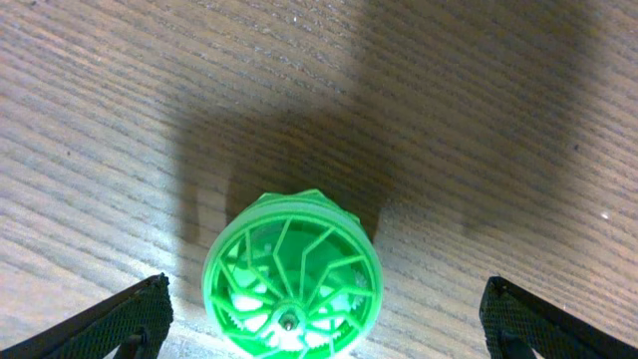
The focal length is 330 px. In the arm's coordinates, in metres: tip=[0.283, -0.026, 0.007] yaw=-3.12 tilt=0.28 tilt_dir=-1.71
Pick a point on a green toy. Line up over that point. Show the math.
Green toy: at (292, 288)
Going straight down, the gripper lands at: (318, 294)
Gap right in the image ≈ -0.007 m
Gap up in the image ≈ 0.006 m
Image right, in the arm's axes = (cos(yaw), sin(yaw)) = (cos(-3.12), sin(-3.12)) = (-1.000, -0.022)
Image up, in the arm's axes = (-sin(yaw), cos(yaw)) = (0.022, -1.000)
Move = gap right × image right + gap up × image up = -0.007 × (-1.000, -0.022) + 0.006 × (0.022, -1.000) = (0.007, -0.006) m
Target = tip + move = (0.283, -0.026) + (0.007, -0.006) = (0.290, -0.032) m
Distance to move = √(0.007² + (-0.006)²) = 0.009 m
Lined up before moving (within 0.02 m)? 0.009 < 0.02, so yes
